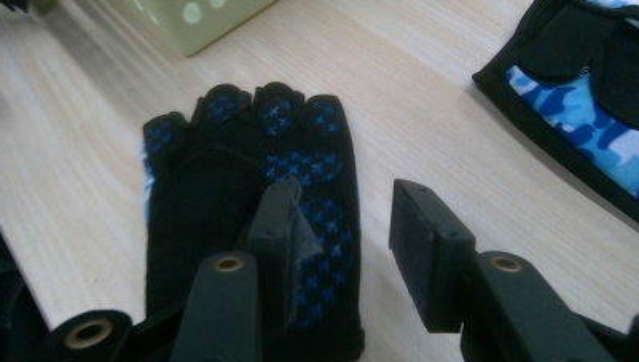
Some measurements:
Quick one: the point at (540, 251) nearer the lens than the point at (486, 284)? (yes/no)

no

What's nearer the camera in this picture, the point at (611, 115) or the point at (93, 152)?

The closer one is the point at (611, 115).

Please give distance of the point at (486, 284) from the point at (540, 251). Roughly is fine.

They're about 8 centimetres apart.

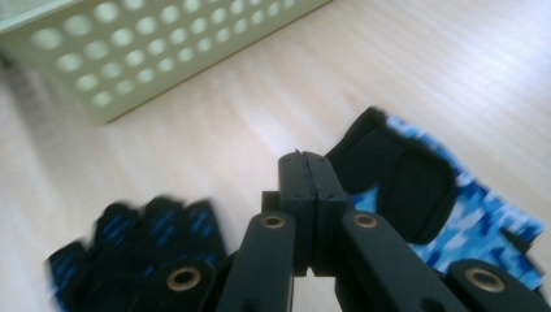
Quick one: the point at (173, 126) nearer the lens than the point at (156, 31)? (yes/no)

no

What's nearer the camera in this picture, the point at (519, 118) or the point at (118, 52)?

The closer one is the point at (118, 52).

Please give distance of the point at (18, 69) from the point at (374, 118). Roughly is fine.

They're about 27 centimetres apart.

